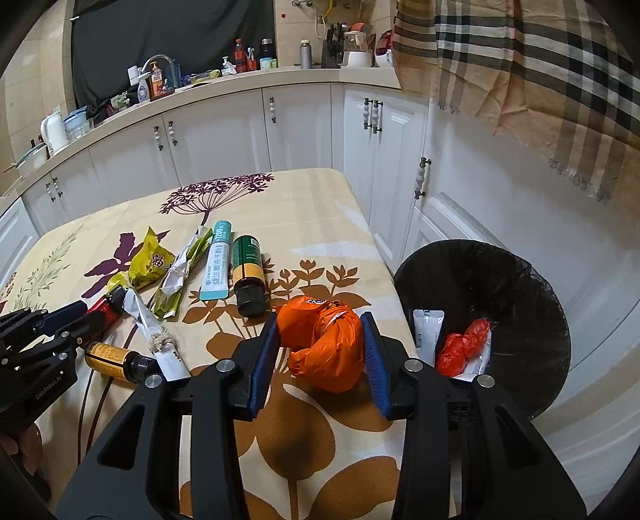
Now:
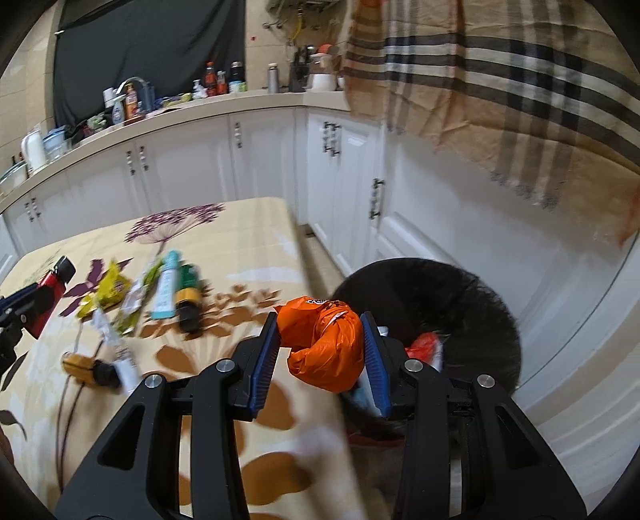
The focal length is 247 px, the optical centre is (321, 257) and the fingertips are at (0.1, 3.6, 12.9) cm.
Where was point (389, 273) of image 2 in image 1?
[447, 255]
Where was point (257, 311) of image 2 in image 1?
[334, 291]
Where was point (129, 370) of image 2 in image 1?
[173, 365]
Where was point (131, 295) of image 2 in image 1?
[173, 271]
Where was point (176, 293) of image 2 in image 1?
[232, 269]
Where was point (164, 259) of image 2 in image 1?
[212, 229]
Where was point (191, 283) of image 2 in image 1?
[253, 257]
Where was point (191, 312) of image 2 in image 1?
[256, 292]
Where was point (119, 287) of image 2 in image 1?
[158, 262]
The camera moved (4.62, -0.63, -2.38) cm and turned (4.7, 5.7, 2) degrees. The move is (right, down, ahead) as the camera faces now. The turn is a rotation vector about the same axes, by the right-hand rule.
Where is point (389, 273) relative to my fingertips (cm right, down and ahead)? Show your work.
In image 1: (447, 255)
Lens distortion: too large to triangulate
Estimated depth ≈ 36.5 cm
Right of the camera ≈ 10.4 cm
Down from the camera ≈ 2.4 cm
Offset = (right, down, depth) - fingertips = (10.4, 2.4, 36.5) - (0.1, 3.6, 12.9) = (10.3, -1.2, 23.6) cm
Is that point where the fingertips would close? no
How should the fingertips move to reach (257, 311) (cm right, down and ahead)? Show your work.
In image 1: (334, 291)
Lens distortion: small
Without the rotation = (334, 291) rotated by (-4.7, -5.7, -2) degrees = (311, 312)
Shift in x = 311 - 257 = 54 px
Pixels from centre = 311 - 321 = -10 px
Depth = (focal length * move right - pixels from centre * move ahead) / shift = (247 * 4.62 - (-10) * (-2.38)) / 54 = (1141.14 - 23.8) / 54 = 1117.34 / 54 = 20.7 cm
Right of the camera ≈ -5.6 cm
Down from the camera ≈ 4.7 cm
Offset = (right, down, depth) - fingertips = (-5.6, 4.7, 20.7) - (0.1, 3.6, 12.9) = (-5.7, 1.1, 7.8) cm
Is that point where the fingertips would close? no
